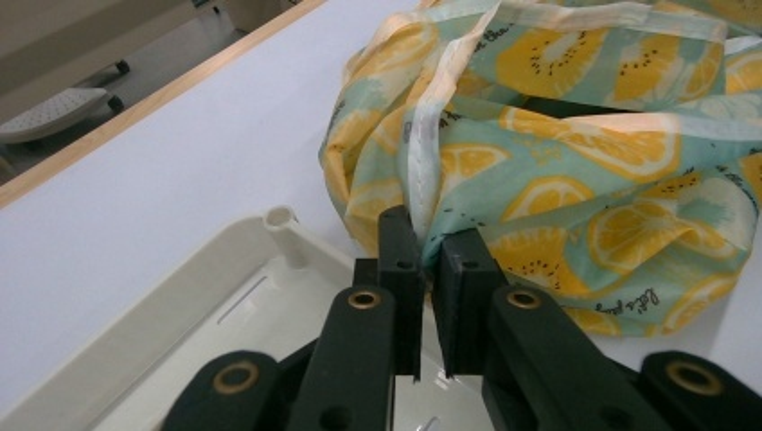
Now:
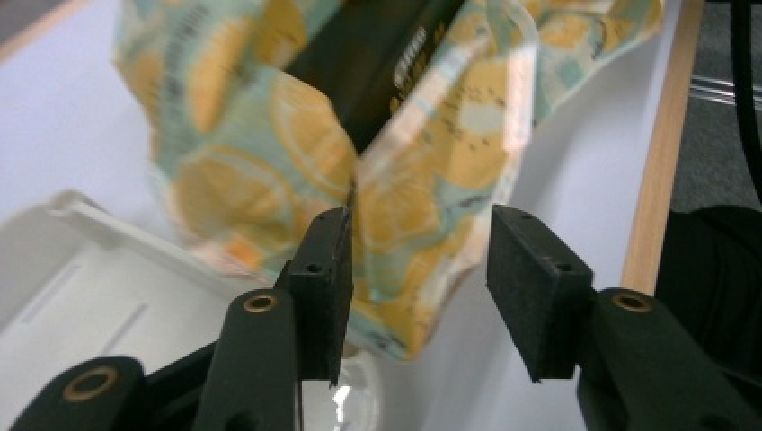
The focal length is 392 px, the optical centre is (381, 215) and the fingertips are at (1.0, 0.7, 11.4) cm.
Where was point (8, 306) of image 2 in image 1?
[207, 303]
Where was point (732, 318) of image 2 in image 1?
out of view
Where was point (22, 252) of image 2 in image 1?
[229, 256]
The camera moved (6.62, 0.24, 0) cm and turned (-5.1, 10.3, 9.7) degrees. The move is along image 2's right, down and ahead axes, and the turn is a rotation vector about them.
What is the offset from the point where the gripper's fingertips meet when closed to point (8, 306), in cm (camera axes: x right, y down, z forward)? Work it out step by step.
In image 1: (207, 303)
Lens distortion: small
Corrected for the turn = (207, 303) rotated by (5.1, -10.3, -9.7) degrees = (136, 310)
Parallax in x = 136 - 8 = 128 px
Pixels from centre = 136 - 381 = -245 px
Depth = (focal length * move right - pixels from centre * move ahead) / parallax = (392 * 6.62 - (-245) * 0) / 128 = (2595.04 - 0) / 128 = 2595.04 / 128 = 20.3 cm
Right of the camera ≈ -19.5 cm
Down from the camera ≈ 4.7 cm
From the fingertips = (right, down, depth) - fingertips = (-19.5, 4.7, 20.3) - (1.0, 0.7, 11.4) = (-20.5, 4.0, 8.9) cm
Between the fingers? no
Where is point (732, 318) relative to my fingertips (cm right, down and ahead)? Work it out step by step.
In image 1: out of view, so can't triangulate
Depth by eye ≈ 22.1 cm
Right of the camera ≈ 20.0 cm
Down from the camera ≈ 5.9 cm
From the fingertips = (right, down, depth) - fingertips = (20.0, 5.9, 22.1) - (1.0, 0.7, 11.4) = (19.0, 5.2, 10.7) cm
Between the fingers? no
